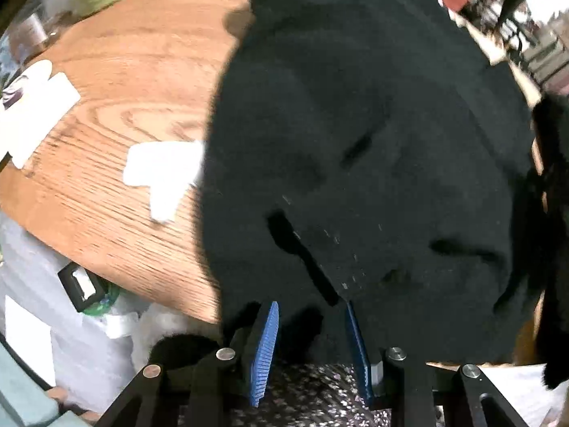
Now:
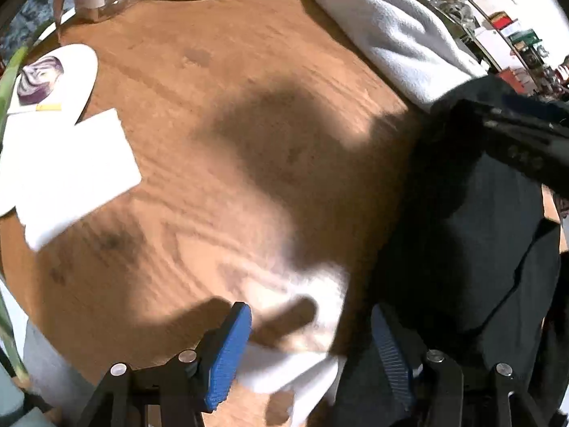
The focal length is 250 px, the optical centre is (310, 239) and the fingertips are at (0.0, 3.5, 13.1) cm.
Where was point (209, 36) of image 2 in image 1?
[112, 20]
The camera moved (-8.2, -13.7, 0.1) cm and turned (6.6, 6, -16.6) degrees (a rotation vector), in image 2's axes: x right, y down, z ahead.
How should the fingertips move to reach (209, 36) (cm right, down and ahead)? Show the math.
In image 1: (112, 20)
Lens distortion: too large to triangulate
Estimated depth ≈ 14.0 cm
Right of the camera ≈ -8.2 cm
Down from the camera ≈ -16.6 cm
From the fingertips = (right, down, depth) - fingertips = (-8.2, -16.6, 14.0) - (0.0, 3.5, 13.1) = (-8.2, -20.1, 0.9) cm
Is that point where the fingertips would close? no
